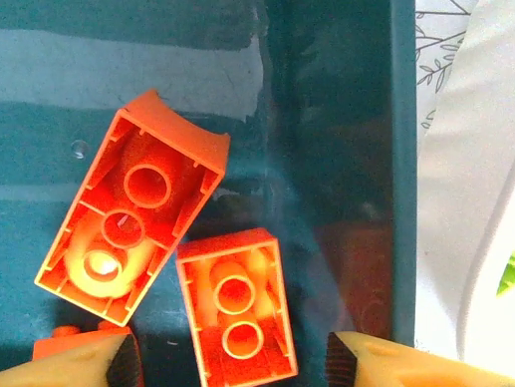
In this image, the closer of the upside-down orange lego at pixel [237, 311] and the dark teal bowl at pixel [335, 84] to the gripper's fingertips is the upside-down orange lego.
The bigger orange lego at pixel [133, 231], as compared with the dark teal bowl at pixel [335, 84], is found further to the left in the image.
The vertical direction in the picture that takes the bigger orange lego at pixel [133, 231] to the dark teal bowl at pixel [335, 84] is up.
